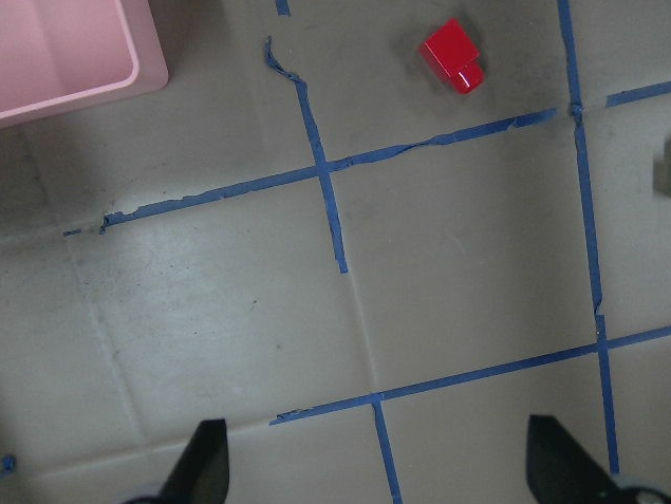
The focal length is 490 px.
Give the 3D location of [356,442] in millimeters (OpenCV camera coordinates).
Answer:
(22, 202, 519)

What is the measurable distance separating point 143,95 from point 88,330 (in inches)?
9.18

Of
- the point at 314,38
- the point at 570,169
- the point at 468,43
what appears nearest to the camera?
the point at 468,43

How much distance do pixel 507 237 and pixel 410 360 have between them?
157 millimetres

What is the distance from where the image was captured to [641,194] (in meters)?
0.46

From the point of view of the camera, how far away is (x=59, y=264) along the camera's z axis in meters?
0.47

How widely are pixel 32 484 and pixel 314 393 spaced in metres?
0.32

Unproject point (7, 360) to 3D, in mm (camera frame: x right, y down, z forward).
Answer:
(-327, 109, 490)

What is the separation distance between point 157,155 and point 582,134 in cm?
39.1

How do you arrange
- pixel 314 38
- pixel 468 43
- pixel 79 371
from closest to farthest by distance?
pixel 468 43 → pixel 314 38 → pixel 79 371

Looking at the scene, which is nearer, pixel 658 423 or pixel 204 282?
pixel 204 282

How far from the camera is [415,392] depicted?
508 mm

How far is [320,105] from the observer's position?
0.44 metres

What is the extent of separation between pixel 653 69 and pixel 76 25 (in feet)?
1.67

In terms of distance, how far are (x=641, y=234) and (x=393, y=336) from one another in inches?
10.33

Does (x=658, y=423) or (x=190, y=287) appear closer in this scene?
(x=190, y=287)

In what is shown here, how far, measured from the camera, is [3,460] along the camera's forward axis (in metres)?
0.52

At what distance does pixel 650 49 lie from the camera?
16.96 inches

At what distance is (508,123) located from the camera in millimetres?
444

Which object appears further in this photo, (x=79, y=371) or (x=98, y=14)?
(x=79, y=371)

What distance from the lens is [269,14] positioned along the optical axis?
419mm

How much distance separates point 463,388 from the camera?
1.662 feet

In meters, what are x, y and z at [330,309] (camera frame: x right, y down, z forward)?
(-0.005, 0.056, 0.483)
